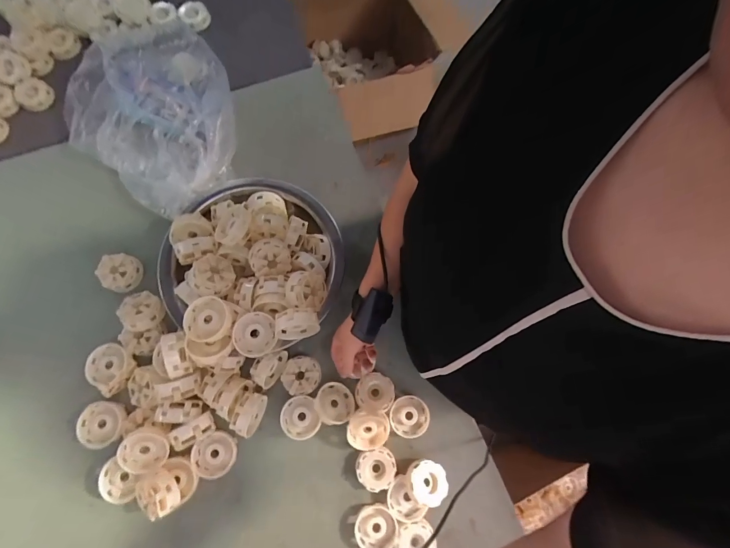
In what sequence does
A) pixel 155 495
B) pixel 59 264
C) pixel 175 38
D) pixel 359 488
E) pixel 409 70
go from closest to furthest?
pixel 155 495, pixel 359 488, pixel 175 38, pixel 59 264, pixel 409 70

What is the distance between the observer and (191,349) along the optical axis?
0.510 m

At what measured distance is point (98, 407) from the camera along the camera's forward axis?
568 millimetres

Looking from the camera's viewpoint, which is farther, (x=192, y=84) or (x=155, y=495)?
(x=192, y=84)

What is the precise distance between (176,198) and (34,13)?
54.5 cm

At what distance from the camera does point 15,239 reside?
2.282ft

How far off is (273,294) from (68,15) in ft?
2.436

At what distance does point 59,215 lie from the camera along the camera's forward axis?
71.4cm

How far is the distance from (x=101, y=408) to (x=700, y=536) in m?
0.735

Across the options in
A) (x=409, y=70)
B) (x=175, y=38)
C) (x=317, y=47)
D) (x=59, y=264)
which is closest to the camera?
(x=175, y=38)

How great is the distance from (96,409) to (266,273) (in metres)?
0.363

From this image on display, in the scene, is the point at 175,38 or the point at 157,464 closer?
the point at 157,464

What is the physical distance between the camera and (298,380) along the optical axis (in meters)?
0.595

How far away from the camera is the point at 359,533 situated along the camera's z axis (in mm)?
562

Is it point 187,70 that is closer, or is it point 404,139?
point 187,70

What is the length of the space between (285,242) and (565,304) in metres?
0.459

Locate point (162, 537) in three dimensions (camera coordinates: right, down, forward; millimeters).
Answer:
(-325, 424, 552)

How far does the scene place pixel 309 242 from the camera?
612mm

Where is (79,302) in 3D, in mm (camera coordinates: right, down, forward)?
(-643, 64, 775)

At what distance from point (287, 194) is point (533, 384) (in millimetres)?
505

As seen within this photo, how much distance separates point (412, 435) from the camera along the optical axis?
1.964 feet

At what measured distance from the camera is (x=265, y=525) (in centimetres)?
56.4

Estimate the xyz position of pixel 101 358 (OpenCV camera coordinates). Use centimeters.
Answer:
(-45.0, 14.4, 58.6)
